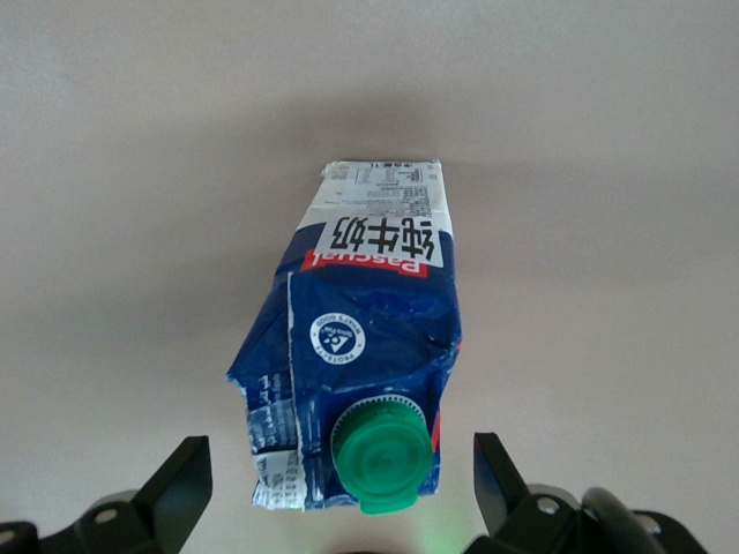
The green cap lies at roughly 13 centimeters from the camera.
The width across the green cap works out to 3 centimeters.
